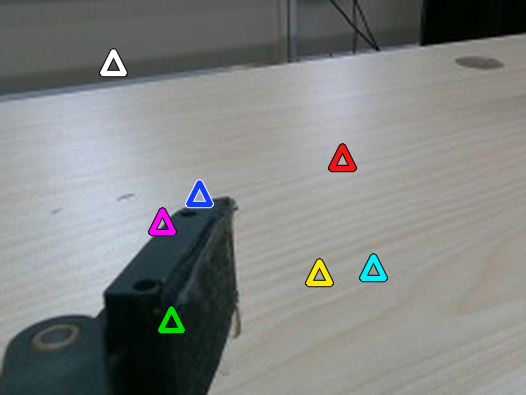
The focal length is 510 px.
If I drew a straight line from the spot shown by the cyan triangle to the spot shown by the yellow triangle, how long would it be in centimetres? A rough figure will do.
2 cm
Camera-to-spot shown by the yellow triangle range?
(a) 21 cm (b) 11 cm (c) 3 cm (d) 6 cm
a
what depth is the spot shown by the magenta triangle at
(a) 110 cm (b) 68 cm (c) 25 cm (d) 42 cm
c
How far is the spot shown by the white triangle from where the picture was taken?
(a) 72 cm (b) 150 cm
b
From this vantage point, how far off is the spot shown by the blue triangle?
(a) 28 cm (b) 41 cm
a
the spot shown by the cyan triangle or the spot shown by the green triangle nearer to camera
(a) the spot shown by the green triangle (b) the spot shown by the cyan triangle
a
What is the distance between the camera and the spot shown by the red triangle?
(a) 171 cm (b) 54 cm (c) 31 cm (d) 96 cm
c
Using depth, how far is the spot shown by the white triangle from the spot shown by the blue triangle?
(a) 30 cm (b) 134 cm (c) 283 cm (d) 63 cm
b
